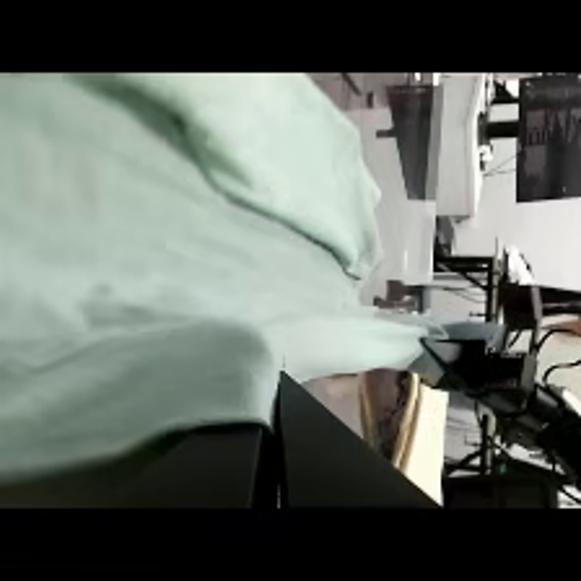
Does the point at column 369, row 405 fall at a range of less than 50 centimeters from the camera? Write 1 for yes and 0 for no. 0
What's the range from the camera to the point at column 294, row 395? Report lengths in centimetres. 14.9 centimeters
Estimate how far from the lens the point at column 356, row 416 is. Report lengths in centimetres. 84.0 centimeters
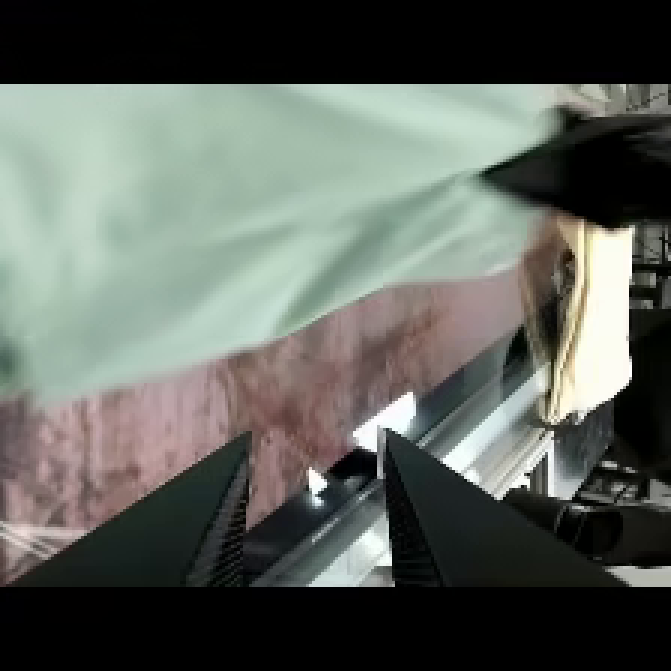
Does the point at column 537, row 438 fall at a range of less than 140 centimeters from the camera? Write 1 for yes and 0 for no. 1
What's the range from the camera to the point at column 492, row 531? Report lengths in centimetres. 11.9 centimeters
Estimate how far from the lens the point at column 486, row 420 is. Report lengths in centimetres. 85.0 centimeters
